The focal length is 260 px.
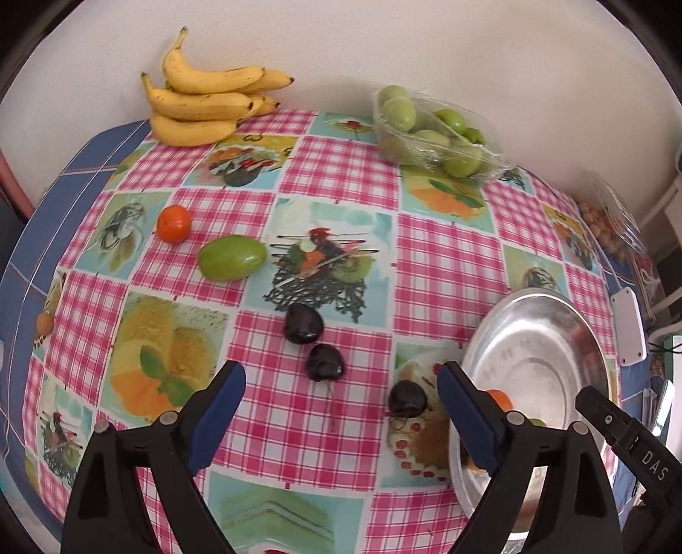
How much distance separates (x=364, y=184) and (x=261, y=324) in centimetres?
18.1

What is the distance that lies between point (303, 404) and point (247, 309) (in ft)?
0.283

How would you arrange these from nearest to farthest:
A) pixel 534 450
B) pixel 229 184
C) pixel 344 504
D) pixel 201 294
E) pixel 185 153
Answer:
pixel 534 450 → pixel 344 504 → pixel 201 294 → pixel 229 184 → pixel 185 153

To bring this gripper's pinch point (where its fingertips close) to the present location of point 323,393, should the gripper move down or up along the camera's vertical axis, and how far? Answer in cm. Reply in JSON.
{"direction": "down", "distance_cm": 3.8}

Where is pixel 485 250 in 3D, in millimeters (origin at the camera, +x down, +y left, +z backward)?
(-46, -156, -247)

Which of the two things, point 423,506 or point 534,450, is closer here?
point 534,450

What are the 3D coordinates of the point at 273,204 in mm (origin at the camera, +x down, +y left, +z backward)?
(-88, 66, -244)

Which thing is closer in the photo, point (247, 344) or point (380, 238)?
point (247, 344)

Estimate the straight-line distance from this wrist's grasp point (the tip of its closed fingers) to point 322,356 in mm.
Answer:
45

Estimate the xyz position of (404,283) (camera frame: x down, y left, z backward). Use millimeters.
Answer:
(-9, -56, -222)

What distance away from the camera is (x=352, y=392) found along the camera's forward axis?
181mm

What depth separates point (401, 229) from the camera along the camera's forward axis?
0.245m

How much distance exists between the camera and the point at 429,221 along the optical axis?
253 millimetres

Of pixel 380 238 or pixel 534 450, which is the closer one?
pixel 534 450

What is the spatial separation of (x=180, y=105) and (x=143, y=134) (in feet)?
0.529

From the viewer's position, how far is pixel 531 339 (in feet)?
0.686

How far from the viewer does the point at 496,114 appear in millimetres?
285

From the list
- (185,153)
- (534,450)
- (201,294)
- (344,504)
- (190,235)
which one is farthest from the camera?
(185,153)

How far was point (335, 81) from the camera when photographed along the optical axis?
29.5cm

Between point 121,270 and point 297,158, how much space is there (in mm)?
235

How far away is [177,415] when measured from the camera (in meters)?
0.068

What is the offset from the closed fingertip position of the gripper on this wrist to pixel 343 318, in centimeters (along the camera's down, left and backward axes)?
(-1.5, -0.3, -7.4)

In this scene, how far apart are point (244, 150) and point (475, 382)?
363 mm

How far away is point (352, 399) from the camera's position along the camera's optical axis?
17.9cm

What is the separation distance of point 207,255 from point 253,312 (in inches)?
2.27

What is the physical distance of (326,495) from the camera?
14.6 cm

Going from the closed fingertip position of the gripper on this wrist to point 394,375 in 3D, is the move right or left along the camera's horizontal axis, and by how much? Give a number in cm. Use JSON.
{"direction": "right", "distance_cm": 4.2}
